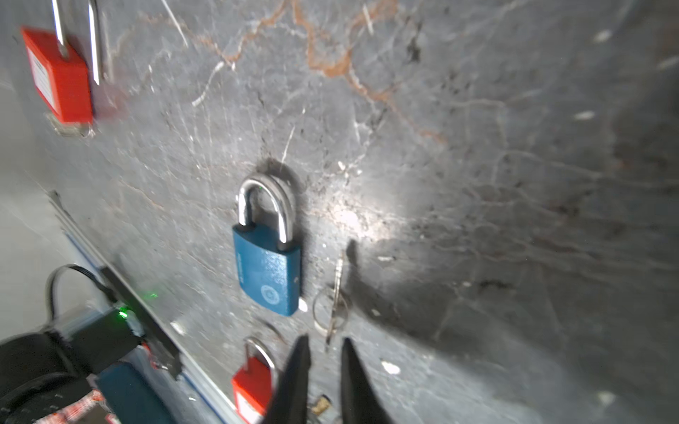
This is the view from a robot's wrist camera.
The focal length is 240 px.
how long the blue metal padlock at (267, 251) in real life
Measure in centimeters. No need to be exact. About 6 centimeters
Could you tell me how far apart the red padlock at (253, 382) and the blue metal padlock at (267, 251) really are? Measure in centimeters. No need to be exact. About 12 centimeters
The blue metal padlock at (267, 251) or the red padlock at (253, 382), farther from camera? The red padlock
